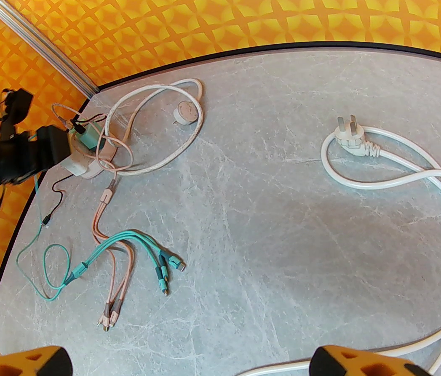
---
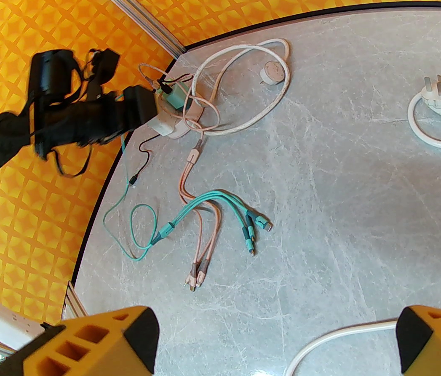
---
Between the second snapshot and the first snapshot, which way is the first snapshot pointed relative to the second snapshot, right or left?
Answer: right
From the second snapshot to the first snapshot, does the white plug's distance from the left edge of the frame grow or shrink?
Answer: shrink
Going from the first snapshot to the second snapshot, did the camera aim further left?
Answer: yes
